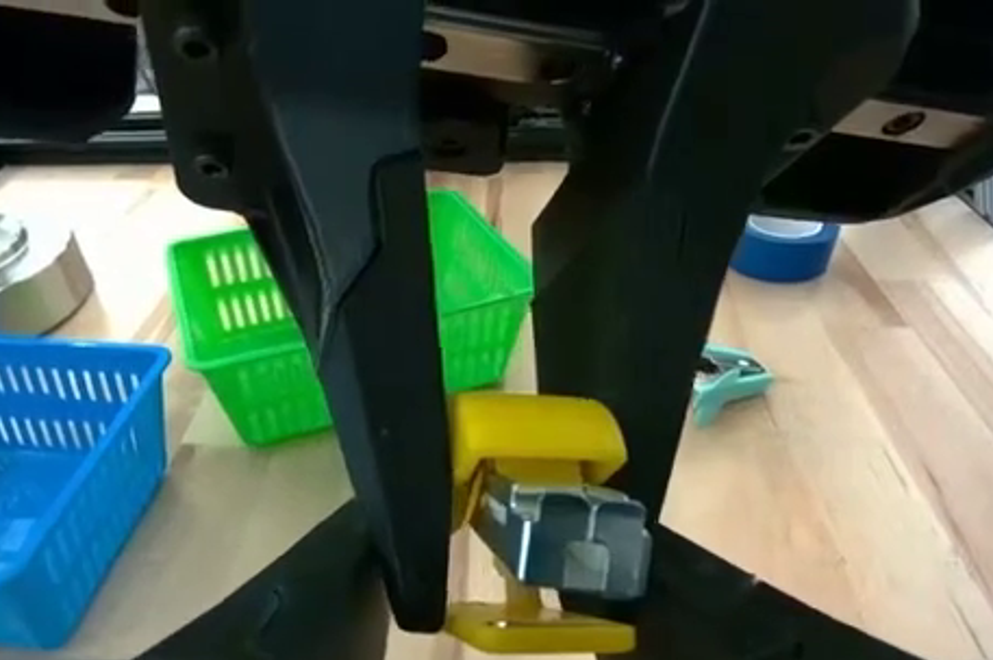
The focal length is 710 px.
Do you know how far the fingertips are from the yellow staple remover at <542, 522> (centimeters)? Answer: 4.0 cm
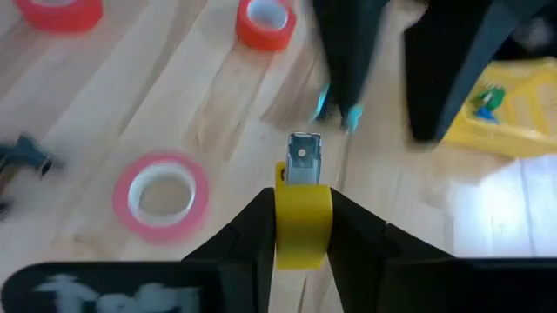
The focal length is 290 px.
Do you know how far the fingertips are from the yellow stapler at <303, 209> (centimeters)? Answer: 2.0 cm
